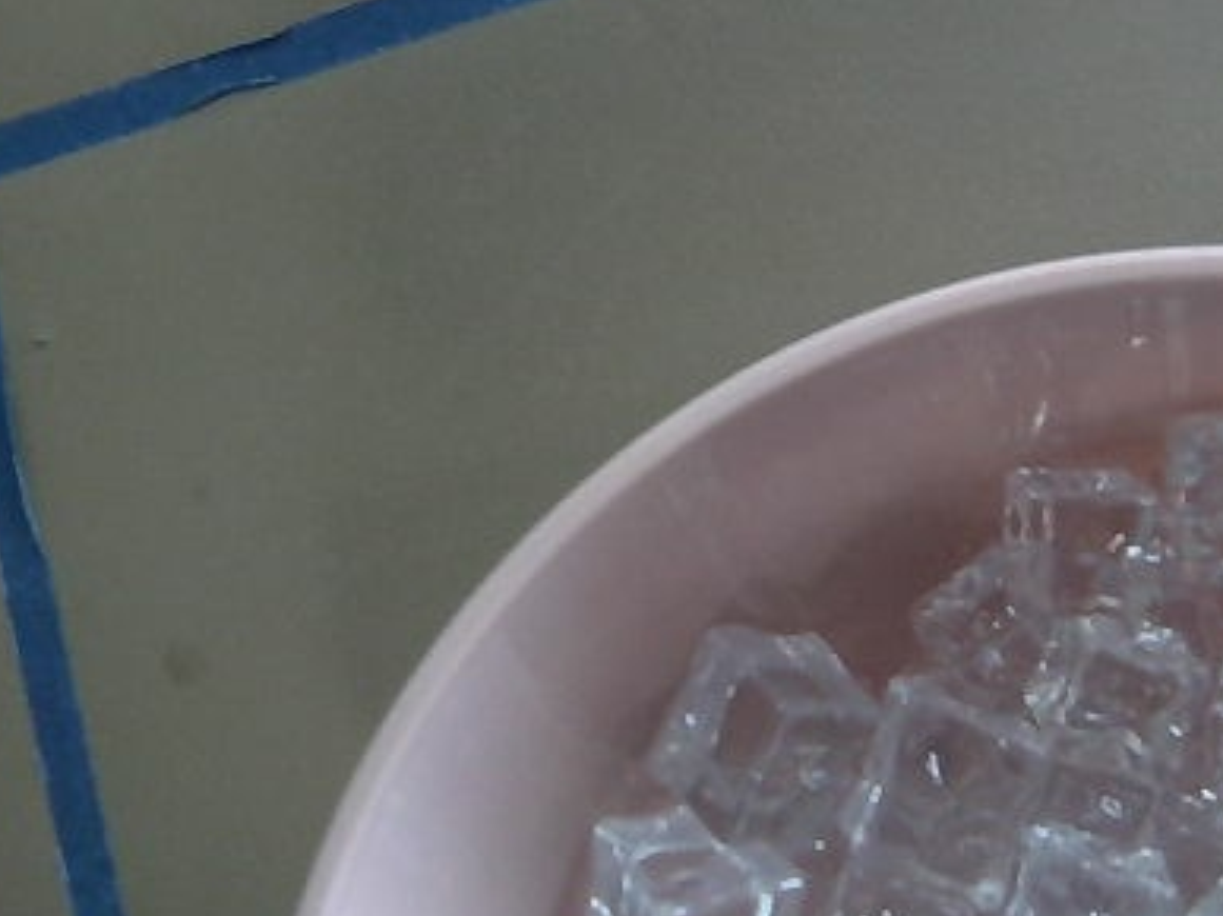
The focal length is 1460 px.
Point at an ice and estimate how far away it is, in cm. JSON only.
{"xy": [766, 728], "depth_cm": 21.0}
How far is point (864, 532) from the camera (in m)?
0.206
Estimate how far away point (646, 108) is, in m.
0.259
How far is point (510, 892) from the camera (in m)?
0.193
